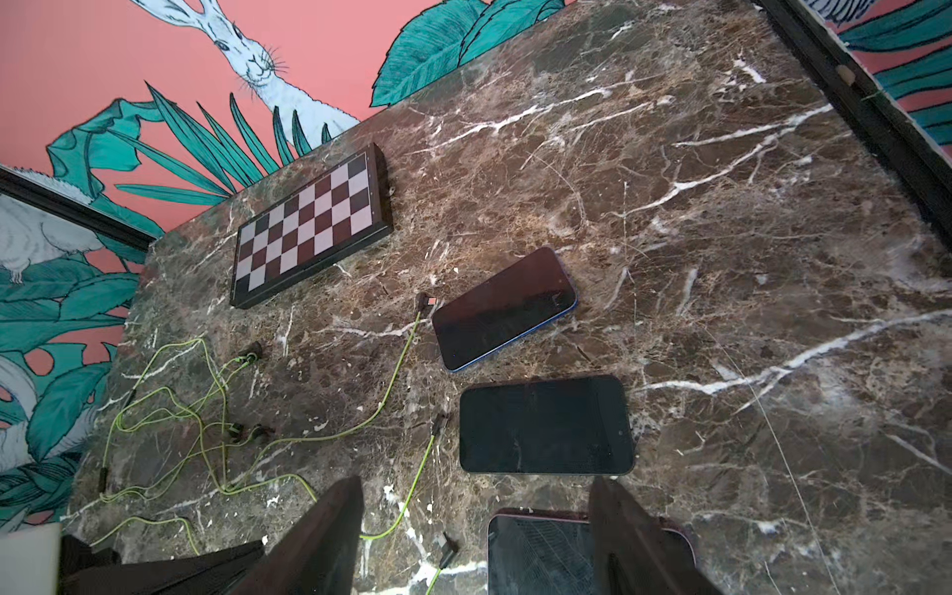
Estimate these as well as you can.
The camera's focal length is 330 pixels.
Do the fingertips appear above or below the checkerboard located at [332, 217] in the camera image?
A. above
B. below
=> B
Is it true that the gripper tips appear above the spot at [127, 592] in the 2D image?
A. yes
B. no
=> A
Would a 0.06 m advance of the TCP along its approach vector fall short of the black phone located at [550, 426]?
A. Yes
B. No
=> A
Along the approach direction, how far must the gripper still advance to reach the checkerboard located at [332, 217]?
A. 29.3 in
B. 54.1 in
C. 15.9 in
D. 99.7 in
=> C
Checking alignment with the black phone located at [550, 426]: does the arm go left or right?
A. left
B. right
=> B
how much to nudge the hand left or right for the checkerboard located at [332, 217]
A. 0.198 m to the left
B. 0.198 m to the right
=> A
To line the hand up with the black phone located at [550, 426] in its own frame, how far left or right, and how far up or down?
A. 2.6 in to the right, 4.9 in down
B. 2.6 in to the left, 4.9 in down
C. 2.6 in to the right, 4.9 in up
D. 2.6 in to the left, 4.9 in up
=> A
